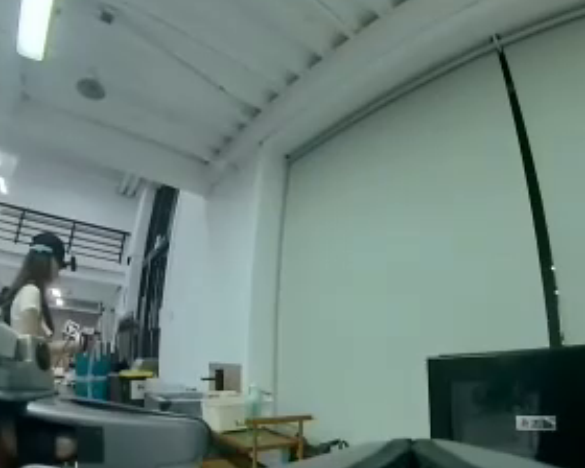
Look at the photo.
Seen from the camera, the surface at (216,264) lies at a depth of two hundred sixty-nine centimetres.
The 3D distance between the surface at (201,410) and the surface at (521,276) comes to one hundred seventy-seven centimetres.
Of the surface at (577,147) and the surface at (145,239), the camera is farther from the surface at (145,239).
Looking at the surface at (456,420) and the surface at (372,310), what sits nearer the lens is the surface at (456,420).
